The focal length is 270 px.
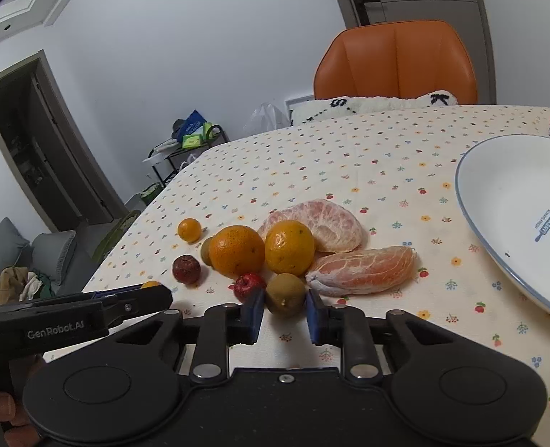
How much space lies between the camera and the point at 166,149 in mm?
1858

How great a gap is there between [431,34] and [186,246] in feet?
2.432

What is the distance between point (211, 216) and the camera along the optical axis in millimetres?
308

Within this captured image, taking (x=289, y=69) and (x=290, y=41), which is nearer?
(x=290, y=41)

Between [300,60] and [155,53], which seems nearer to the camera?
[300,60]

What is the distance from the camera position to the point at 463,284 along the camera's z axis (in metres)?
0.136

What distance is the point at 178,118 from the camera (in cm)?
189.9

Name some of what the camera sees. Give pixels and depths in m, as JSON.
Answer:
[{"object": "white plate", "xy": [501, 194], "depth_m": 0.162}]

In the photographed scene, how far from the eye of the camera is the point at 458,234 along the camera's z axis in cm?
16.6

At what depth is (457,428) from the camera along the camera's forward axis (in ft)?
0.098

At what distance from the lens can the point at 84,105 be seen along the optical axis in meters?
1.960

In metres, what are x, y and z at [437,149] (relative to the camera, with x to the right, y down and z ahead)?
(0.185, -0.086, 0.260)

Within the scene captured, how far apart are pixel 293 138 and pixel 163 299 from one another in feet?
1.085

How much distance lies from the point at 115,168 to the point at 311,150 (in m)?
2.700

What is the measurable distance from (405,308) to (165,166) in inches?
90.71

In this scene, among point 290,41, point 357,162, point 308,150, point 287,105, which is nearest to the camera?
point 357,162

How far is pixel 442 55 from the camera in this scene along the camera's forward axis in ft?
1.545

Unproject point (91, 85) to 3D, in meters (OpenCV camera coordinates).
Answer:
(-1.715, -1.280, 1.809)
